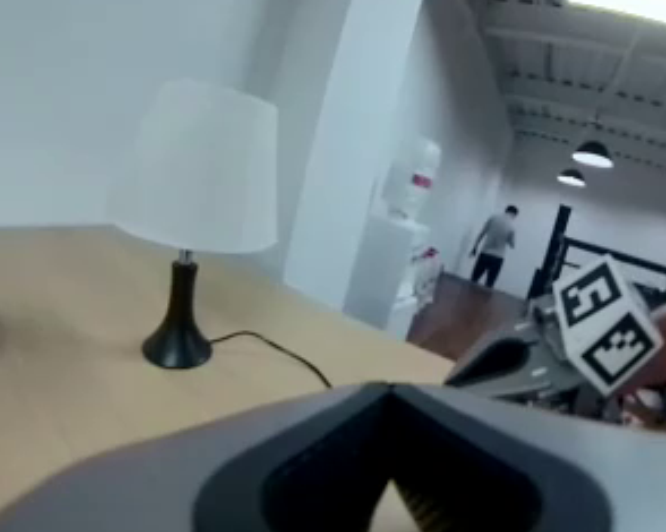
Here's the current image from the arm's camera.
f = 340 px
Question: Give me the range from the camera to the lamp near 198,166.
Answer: 32 centimetres

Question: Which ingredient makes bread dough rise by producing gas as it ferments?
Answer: Yeast makes bread dough rise.

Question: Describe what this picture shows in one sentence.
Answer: A gripper's view shows a table lamp with a pale shade on a light wooden surface, with a person walking in a large room with hanging lights in the background.

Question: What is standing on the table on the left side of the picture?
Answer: It is a table lamp.

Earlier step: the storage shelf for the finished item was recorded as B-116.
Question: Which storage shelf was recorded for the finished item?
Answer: The recorded storage shelf was B-116.

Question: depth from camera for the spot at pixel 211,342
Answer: 52 centimetres

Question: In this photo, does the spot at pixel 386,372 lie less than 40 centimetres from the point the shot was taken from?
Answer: no

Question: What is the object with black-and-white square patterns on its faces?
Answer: It is a white cube with printed fiducial-style markers.

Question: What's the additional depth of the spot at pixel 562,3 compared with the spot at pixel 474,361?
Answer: 168 centimetres

